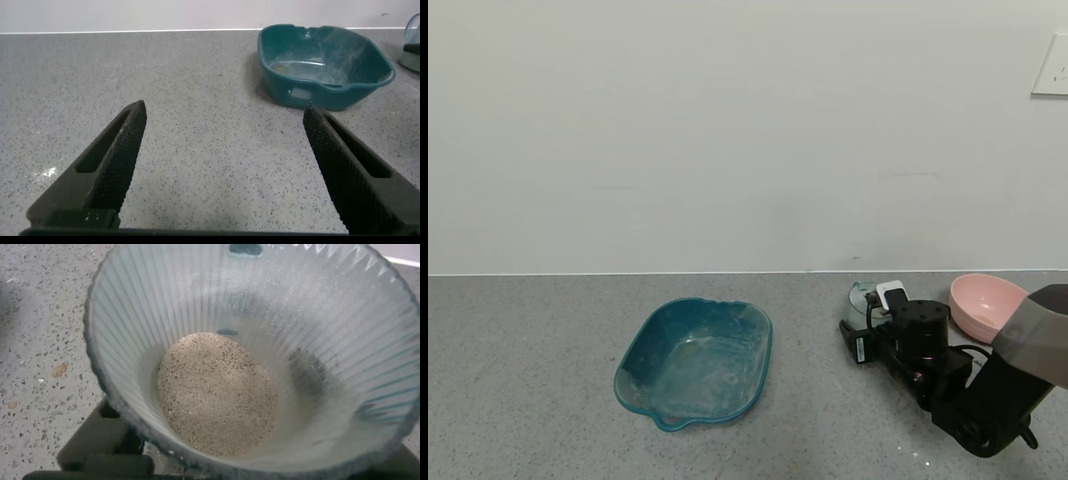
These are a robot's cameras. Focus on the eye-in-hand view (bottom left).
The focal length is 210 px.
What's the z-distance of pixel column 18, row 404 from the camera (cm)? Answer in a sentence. Pixel column 18, row 404 is at a depth of 14.1 centimetres.
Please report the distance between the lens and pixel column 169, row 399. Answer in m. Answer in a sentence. Pixel column 169, row 399 appears at a camera distance of 0.140 metres.
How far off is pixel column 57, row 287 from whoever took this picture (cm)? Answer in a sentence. The camera is separated from pixel column 57, row 287 by 18.8 centimetres.
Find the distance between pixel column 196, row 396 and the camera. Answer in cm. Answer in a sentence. The range from the camera to pixel column 196, row 396 is 14.3 centimetres.
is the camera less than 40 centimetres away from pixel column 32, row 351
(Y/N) Y
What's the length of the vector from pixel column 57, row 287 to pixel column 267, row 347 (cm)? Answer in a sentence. Taking depth into account, pixel column 57, row 287 and pixel column 267, row 347 are 18.8 centimetres apart.
